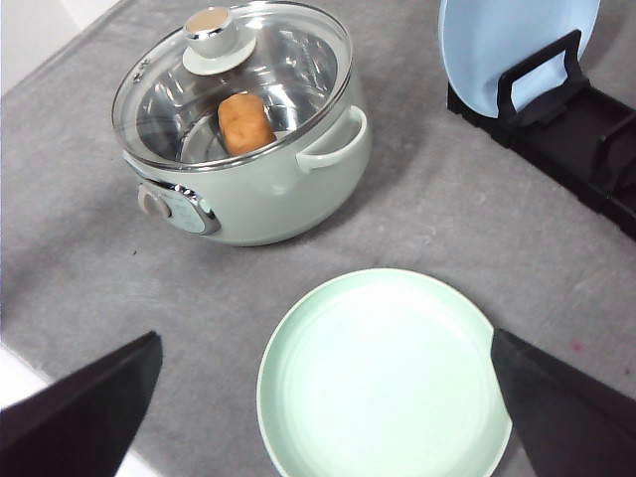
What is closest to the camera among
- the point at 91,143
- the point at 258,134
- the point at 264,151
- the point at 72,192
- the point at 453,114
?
the point at 264,151

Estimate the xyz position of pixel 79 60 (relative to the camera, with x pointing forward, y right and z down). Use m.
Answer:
(0.795, -0.434, -0.312)

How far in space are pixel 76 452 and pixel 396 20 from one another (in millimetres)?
705

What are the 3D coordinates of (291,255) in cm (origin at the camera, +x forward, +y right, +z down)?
(47.1, -3.7, 2.0)

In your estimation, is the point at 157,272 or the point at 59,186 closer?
the point at 157,272

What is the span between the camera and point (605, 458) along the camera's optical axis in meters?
0.073

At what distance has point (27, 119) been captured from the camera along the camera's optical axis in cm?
72.2

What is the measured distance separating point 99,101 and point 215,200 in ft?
1.449

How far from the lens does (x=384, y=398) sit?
0.365m

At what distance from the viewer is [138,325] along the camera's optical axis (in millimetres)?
462

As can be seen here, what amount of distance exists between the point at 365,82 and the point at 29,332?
49.7 centimetres

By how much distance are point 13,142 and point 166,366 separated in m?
0.502

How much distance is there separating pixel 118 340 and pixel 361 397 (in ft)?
0.837

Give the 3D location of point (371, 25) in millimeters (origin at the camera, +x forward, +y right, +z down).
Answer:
(674, 66, -316)

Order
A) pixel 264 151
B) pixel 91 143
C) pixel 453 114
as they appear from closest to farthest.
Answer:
pixel 264 151
pixel 453 114
pixel 91 143

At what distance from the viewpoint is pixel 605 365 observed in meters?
0.352

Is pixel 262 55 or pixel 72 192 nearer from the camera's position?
pixel 262 55

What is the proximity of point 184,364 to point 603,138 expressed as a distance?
0.424 meters

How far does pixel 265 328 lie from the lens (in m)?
0.430

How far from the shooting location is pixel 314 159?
1.226 ft

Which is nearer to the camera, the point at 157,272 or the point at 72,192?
the point at 157,272

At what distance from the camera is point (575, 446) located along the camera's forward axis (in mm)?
80

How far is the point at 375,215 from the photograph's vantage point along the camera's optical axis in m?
0.479
